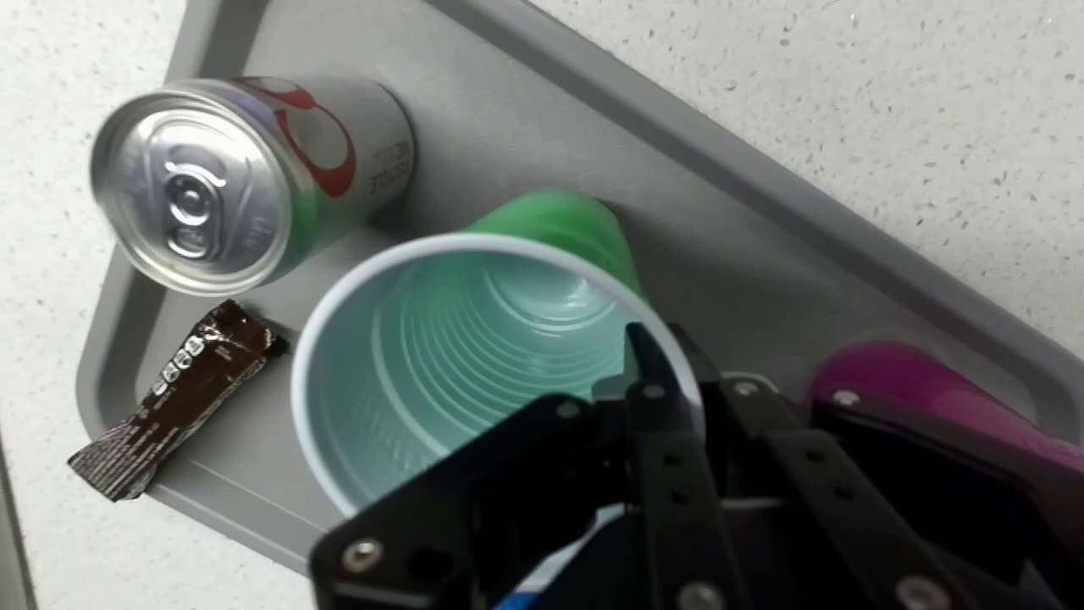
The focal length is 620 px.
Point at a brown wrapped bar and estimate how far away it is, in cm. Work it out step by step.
Pixel: (179, 398)
Edge pixels: (91, 486), (260, 318)
Size in the image = √((260 - 91)² + (486 - 318)²) = 238 px
Physical size ≈ 11.6 cm
Depth = focal length · physical size / size in the image = 620 · 11.6 / 238 = 30.2 cm
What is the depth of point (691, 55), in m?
0.233
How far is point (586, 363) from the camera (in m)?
0.223
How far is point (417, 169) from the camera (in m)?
0.261
